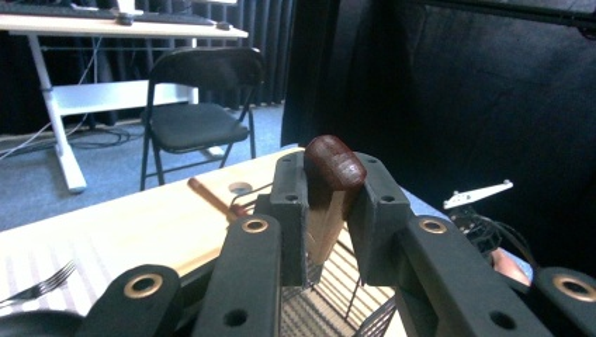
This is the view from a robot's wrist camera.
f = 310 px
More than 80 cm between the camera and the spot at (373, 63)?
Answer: yes
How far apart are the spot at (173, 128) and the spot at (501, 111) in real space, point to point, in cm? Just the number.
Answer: 125.0
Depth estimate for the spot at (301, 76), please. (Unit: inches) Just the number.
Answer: 59.8
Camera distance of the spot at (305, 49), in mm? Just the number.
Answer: 1452
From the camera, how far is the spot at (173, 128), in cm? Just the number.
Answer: 118.1
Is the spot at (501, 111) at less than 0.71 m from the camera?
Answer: no
